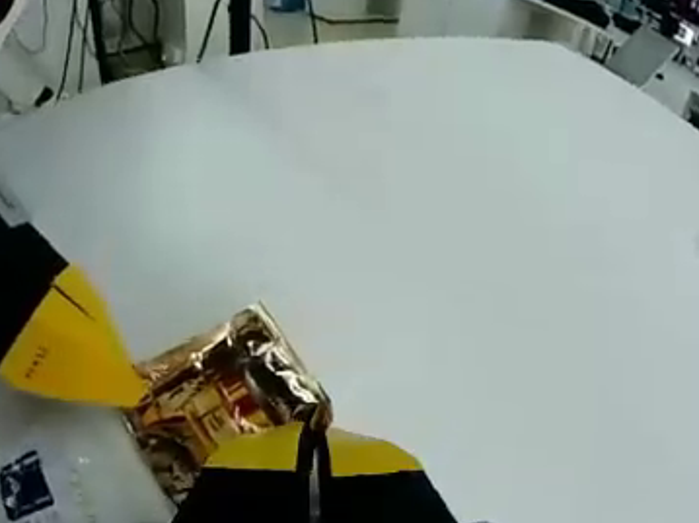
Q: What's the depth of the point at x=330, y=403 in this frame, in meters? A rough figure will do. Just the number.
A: 0.14
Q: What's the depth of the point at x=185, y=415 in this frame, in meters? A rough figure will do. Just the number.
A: 0.12
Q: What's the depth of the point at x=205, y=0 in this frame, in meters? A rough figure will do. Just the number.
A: 1.55
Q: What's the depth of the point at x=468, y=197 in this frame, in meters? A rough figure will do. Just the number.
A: 0.25
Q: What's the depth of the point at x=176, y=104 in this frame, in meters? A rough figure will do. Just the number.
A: 0.29
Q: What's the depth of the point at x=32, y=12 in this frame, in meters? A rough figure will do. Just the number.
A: 0.90
